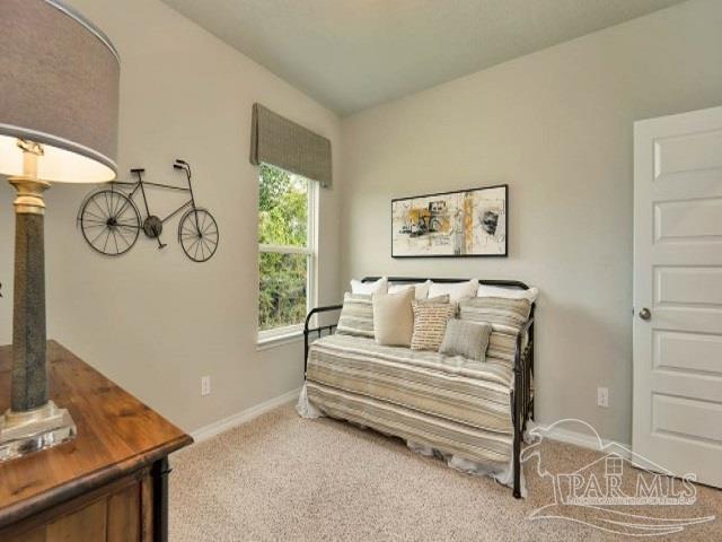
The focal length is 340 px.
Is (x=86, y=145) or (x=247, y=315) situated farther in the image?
(x=247, y=315)

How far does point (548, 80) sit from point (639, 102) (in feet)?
1.89

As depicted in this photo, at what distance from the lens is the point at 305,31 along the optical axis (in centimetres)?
225

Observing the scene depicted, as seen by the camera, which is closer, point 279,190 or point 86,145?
point 86,145

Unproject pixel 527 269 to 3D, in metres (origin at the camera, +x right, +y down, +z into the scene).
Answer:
(1.22, -0.01, 2.49)

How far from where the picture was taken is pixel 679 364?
1.86m

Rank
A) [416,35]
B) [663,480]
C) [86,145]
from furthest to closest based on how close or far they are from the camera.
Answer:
[416,35] > [663,480] > [86,145]

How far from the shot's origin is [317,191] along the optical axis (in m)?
3.25

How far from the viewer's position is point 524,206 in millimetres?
2500

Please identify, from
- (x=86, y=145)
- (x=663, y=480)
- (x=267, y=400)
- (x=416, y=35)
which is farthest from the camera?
(x=267, y=400)

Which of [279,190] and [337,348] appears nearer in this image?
[337,348]

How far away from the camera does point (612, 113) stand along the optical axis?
2189 millimetres

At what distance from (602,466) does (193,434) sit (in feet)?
8.31

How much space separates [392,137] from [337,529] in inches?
115

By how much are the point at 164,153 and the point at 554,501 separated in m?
2.85

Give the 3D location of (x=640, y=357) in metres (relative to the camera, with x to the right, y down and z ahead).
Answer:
(1.61, 0.50, 1.96)

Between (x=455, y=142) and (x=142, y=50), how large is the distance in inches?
86.8

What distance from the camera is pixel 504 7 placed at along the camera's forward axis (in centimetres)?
203

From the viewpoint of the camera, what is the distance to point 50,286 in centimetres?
165

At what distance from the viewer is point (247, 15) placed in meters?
2.12

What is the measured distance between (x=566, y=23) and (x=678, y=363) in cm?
214

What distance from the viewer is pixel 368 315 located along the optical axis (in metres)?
2.69

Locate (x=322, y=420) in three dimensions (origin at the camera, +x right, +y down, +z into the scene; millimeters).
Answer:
(-285, 1096, 2498)
